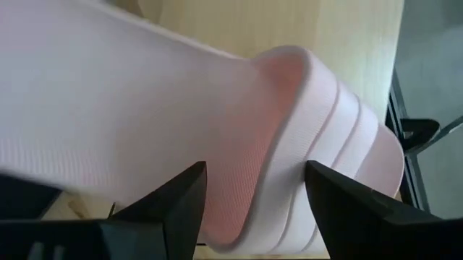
the pale pink slide @ (131, 103) left/right from fingers	left: 68 millimetres
forward reach from the fingertips to the pale pink slide @ (131, 103)	29 millimetres
